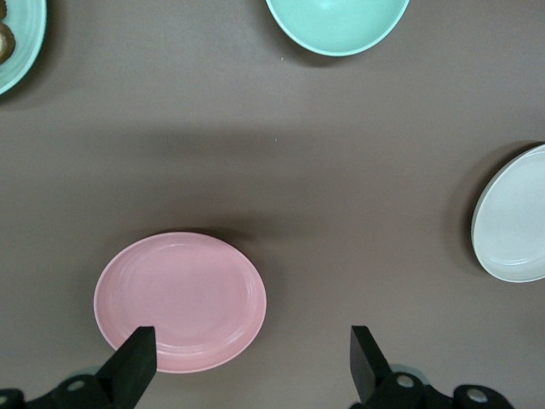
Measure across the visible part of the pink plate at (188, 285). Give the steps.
Real span ≈ 19.6 cm
Edges: (108, 264), (254, 337)
Span in the image = √((254 − 108)² + (337 − 264)²) = 163 px
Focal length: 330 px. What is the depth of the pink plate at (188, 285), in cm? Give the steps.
Depth = focal length × real span ÷ span in the image = 330 × 19.6 ÷ 163 = 39.7 cm
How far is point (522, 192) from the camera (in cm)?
42.1
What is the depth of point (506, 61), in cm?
36.6
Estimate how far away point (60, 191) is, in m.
0.35
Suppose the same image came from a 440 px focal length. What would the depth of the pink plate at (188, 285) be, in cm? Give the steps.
Depth = focal length × real span ÷ span in the image = 440 × 19.6 ÷ 163 = 52.9 cm
